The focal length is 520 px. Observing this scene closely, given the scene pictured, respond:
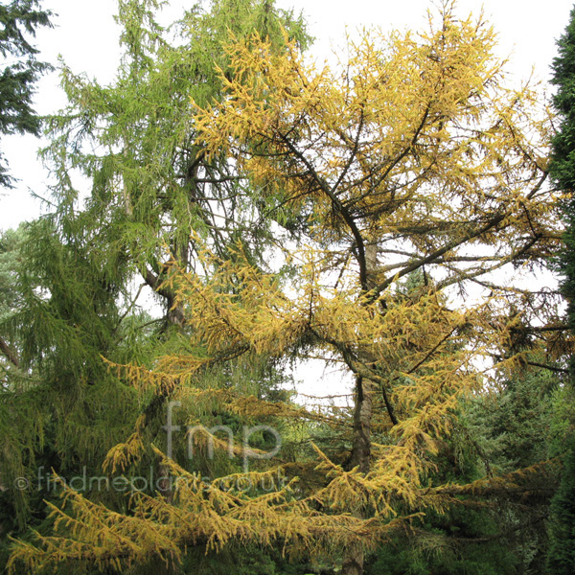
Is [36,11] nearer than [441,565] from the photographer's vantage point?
No

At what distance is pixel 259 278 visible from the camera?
5484 millimetres

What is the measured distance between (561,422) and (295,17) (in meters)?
8.95

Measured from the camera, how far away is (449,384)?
416 cm

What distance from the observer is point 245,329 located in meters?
4.39

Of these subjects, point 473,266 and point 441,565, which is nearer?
point 473,266

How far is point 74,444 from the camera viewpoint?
6555 millimetres

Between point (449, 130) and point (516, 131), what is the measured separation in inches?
27.0

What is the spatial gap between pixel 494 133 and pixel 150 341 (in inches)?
194

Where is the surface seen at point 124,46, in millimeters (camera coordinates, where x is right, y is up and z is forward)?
(-2707, 3993, 8594)

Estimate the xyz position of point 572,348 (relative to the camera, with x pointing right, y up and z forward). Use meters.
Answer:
(2.86, -0.61, 5.20)

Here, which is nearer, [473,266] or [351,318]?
[351,318]

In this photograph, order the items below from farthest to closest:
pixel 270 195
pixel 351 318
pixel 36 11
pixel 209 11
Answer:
pixel 36 11
pixel 209 11
pixel 270 195
pixel 351 318

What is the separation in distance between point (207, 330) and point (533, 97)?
3.81m

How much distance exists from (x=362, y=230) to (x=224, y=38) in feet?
13.2

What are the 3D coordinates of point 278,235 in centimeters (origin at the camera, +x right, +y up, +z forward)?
(-15, 88, 872)

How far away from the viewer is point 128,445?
216 inches

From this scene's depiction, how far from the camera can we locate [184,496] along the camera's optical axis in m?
4.11

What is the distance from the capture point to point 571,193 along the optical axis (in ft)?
15.3

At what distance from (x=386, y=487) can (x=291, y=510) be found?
3.44ft

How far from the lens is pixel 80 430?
21.2 ft

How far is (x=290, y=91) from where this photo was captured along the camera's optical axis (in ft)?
13.6

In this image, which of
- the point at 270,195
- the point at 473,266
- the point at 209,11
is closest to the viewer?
the point at 473,266
